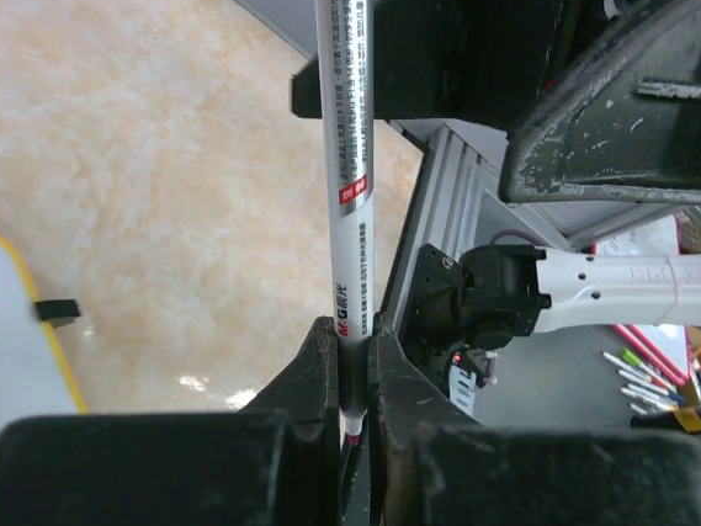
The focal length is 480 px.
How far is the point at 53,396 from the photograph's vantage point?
0.290 metres

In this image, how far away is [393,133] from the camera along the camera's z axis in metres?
0.629

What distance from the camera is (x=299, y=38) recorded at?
593 millimetres

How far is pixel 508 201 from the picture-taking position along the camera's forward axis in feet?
0.305

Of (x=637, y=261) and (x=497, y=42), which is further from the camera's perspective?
(x=637, y=261)

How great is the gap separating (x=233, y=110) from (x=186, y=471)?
505 mm

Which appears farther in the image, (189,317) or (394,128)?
(394,128)

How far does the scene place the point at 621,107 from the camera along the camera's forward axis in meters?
0.095

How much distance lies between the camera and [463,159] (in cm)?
69.8

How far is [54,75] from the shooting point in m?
0.399

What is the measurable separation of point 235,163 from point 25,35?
196 mm

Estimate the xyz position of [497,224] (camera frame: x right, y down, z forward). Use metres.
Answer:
(0.210, -0.055, 0.690)

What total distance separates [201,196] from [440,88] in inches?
11.76

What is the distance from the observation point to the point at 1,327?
279 mm

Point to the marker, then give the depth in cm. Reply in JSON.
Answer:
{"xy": [350, 157], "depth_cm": 9.7}

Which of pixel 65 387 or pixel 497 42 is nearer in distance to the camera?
pixel 497 42

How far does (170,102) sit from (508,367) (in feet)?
1.579

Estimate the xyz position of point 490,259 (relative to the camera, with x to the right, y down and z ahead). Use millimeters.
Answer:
(126, -3, 432)
